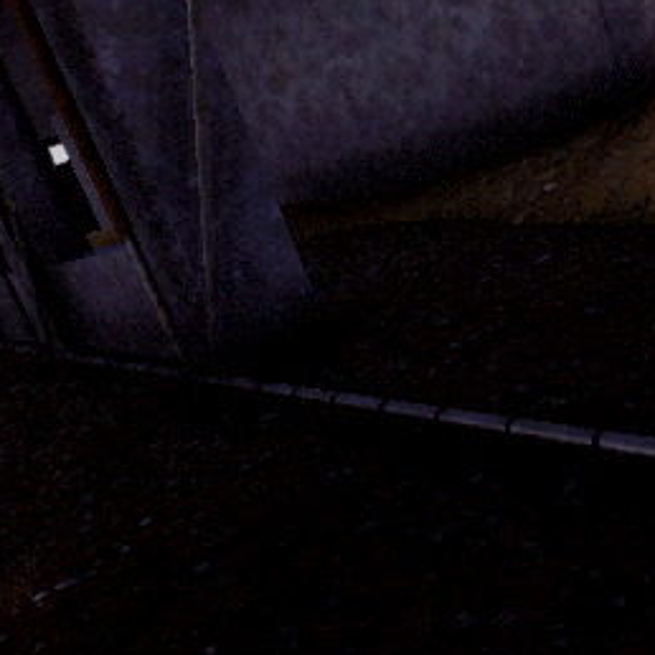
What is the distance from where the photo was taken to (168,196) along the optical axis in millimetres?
4424

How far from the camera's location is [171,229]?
449 centimetres

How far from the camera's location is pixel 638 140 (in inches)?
212

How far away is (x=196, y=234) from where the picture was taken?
450cm

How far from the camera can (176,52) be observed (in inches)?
175

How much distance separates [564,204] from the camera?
5529 mm

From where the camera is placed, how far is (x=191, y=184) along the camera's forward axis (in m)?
4.48

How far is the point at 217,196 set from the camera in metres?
4.55
